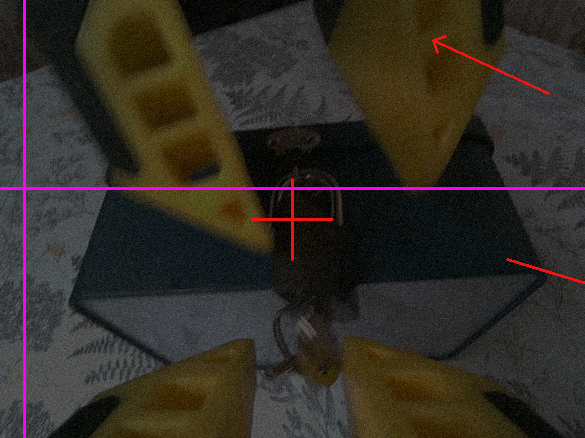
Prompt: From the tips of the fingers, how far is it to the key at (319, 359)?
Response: About 0.5 centimeters straight-line.

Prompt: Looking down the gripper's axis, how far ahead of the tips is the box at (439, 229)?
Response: 4.2 centimeters or so.

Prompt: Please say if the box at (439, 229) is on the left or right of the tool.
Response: Right, as far as I can tell.

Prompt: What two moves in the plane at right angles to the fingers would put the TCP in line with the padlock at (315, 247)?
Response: The move is 0.5 centimeters to the right and 2.3 centimeters up.

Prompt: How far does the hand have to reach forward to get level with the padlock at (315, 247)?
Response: 1.6 centimeters ahead.

